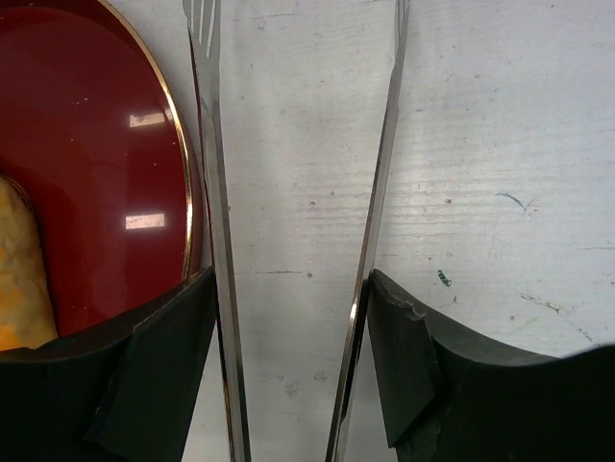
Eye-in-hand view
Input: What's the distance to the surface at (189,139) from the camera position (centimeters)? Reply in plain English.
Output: From the viewpoint of this photo, the surface at (189,139) is 19.2 cm away.
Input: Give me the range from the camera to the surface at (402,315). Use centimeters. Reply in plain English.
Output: From the viewpoint of this photo, the surface at (402,315) is 9.7 cm away.
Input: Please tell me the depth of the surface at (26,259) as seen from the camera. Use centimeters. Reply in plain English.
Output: Relative to the camera, the surface at (26,259) sits at a depth of 20.0 cm.
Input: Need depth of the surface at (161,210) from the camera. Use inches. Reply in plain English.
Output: Relative to the camera, the surface at (161,210) sits at a depth of 7.8 in.
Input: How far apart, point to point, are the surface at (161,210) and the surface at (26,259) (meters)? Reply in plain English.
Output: Measured in 3D, the distance from the surface at (161,210) to the surface at (26,259) is 0.078 m.
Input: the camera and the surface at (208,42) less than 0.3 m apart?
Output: yes
